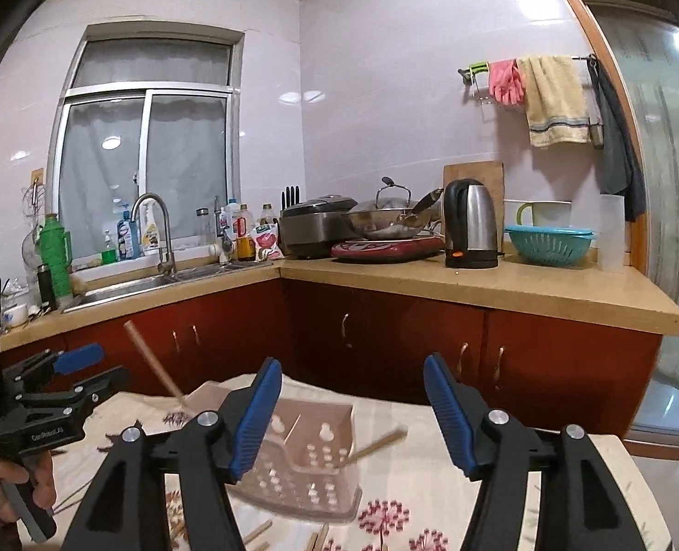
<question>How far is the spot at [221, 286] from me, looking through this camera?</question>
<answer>0.849 metres</answer>
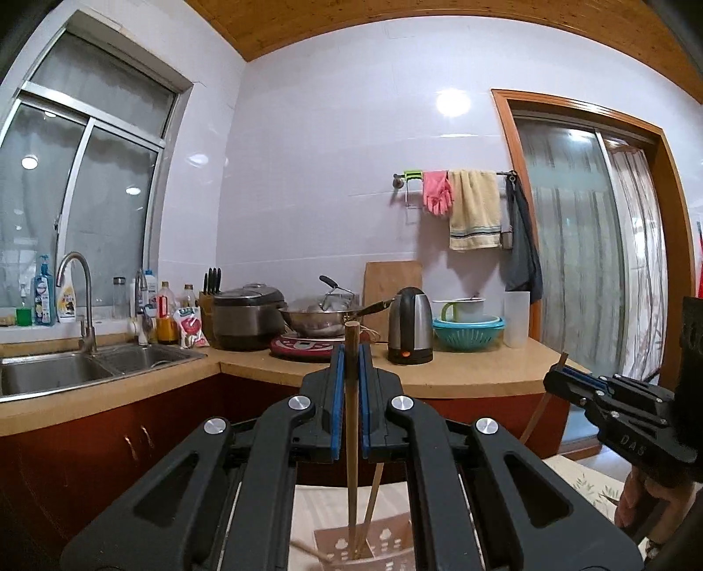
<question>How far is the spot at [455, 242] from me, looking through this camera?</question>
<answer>1.087 metres</answer>
